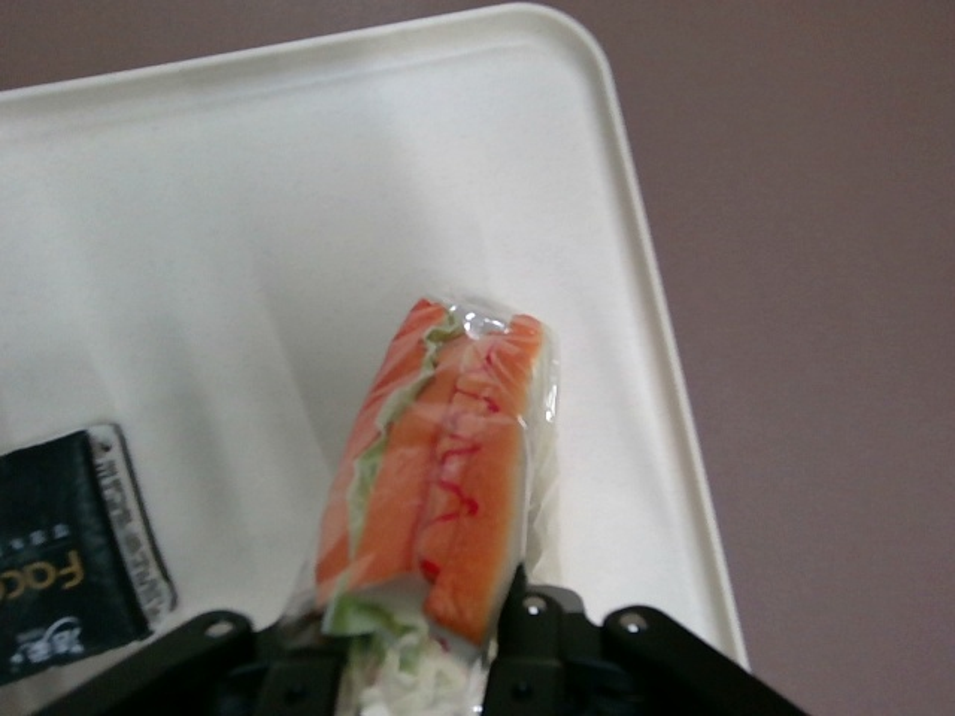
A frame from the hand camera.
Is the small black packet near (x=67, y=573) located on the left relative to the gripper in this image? Yes
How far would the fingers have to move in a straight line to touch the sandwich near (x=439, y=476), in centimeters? The sandwich near (x=439, y=476) is 5.4 cm away.
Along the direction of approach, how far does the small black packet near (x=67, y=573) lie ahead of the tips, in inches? 1.0 in ahead.
